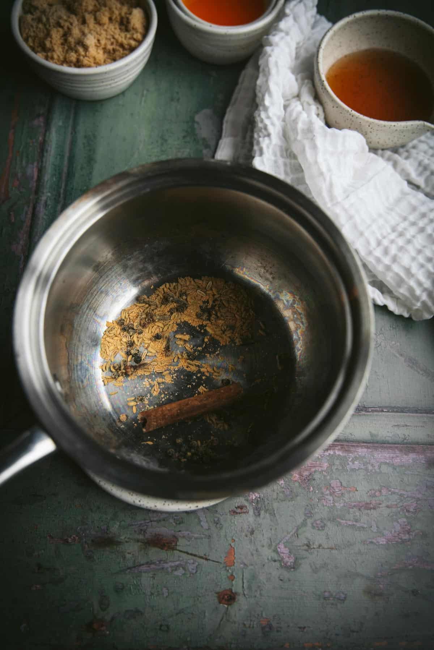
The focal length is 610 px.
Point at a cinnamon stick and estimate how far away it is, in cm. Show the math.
Pixel: (189, 407)
Opposite edges: (139, 420), (241, 389)
Size in the image = √((241 - 139)² + (420 - 389)²) = 107 px
True size ≈ 6.8 cm
Distance from the camera = focal length · true size / size in the image = 610 · 6.8 / 107 = 38.8 cm
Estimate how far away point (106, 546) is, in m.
0.379
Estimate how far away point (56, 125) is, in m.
0.449
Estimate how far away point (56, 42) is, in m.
0.404
